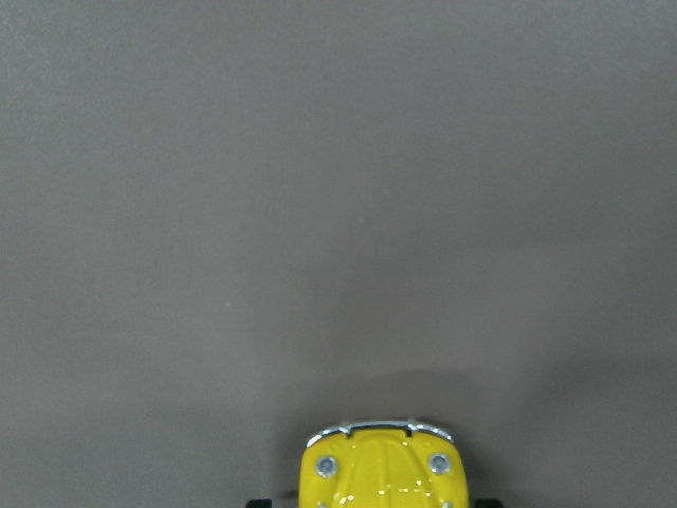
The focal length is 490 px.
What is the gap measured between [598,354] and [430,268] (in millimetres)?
60

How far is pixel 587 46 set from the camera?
14.2cm

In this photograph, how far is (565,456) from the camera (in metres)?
0.158

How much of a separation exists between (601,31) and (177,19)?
0.121 meters

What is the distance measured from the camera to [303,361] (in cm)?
15.1

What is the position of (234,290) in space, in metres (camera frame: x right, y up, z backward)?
(-0.031, -0.010, -0.148)

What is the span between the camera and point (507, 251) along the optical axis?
0.149 meters

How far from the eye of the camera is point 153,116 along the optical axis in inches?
5.53

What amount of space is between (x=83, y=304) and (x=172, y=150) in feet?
0.175

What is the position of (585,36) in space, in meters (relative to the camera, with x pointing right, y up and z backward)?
(0.071, 0.064, -0.141)

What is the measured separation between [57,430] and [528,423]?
14.7 centimetres

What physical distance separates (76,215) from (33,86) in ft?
0.124

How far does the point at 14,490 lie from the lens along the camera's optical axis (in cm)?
15.4

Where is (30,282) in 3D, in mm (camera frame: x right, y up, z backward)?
(-91, -8, -145)

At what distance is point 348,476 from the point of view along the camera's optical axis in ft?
0.438

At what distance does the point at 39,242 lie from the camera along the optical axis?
14.4 cm

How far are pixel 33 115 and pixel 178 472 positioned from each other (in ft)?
0.378

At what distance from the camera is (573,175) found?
0.481 ft
